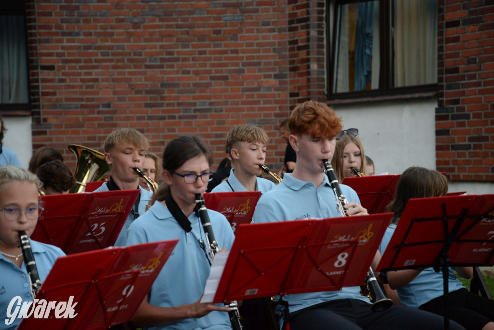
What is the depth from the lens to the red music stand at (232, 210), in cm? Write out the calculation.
Edge pixels: (204, 195), (260, 195)
Real span across the view ~ 39.0 cm
Span in the image = 260 - 204 = 56 px
Focal length ~ 570 px
Distance = focal length * real span / span in the image = 570 * 39.0 / 56 = 397.0 cm
